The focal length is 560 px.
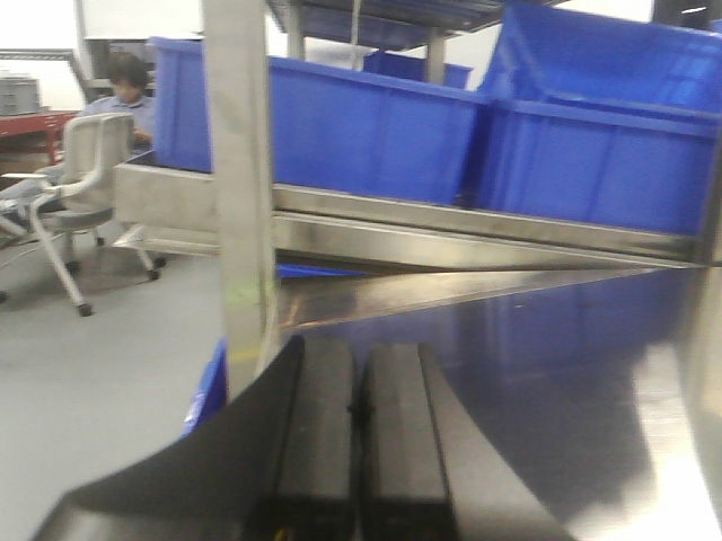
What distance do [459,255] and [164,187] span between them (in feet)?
1.198

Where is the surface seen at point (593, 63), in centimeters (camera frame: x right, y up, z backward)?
(42.9, 31.9, -97.7)

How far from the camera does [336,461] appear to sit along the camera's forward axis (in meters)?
0.077

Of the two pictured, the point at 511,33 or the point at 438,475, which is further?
the point at 511,33

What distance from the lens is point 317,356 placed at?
0.355ft

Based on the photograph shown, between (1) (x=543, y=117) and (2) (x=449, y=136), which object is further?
(2) (x=449, y=136)

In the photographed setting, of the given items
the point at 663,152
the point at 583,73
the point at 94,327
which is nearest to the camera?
the point at 663,152

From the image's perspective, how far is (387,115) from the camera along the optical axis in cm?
76.1

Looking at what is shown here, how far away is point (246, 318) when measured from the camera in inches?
25.94

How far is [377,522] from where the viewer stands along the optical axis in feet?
0.232

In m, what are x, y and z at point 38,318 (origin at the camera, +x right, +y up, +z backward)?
(-1.356, -0.318, -2.463)

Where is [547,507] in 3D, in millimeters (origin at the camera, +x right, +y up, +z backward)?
(103, -135, -288)

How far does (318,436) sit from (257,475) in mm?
14

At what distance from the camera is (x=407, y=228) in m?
0.695

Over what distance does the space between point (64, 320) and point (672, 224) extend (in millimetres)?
2388

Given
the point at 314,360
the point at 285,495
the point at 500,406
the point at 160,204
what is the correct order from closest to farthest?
the point at 285,495 → the point at 314,360 → the point at 500,406 → the point at 160,204

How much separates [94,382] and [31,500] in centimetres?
59.0

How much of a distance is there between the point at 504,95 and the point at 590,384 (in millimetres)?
512

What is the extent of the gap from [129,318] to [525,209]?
212.9 centimetres

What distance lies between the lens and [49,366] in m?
2.054

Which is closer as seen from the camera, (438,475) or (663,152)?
(438,475)

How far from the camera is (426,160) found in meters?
0.784

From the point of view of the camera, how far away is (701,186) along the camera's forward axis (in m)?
0.748
